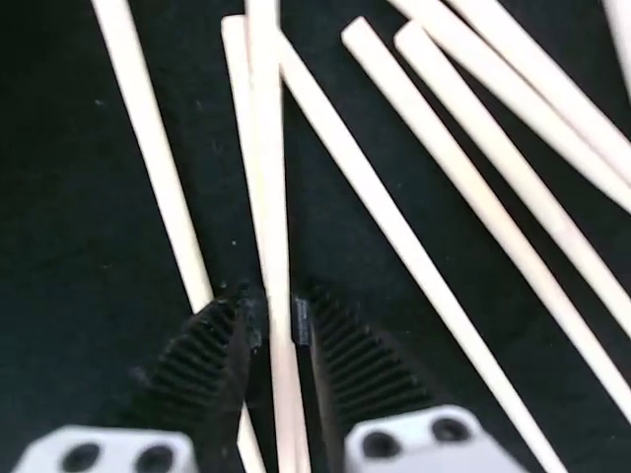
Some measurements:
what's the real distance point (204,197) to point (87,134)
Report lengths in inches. 1.1 in
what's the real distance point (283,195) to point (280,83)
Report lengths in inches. 1.0 in
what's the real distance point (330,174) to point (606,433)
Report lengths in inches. 5.1 in
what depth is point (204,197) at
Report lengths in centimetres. 10.5 cm
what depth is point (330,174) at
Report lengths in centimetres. 10.4 cm
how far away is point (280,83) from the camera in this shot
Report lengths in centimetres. 9.6 cm
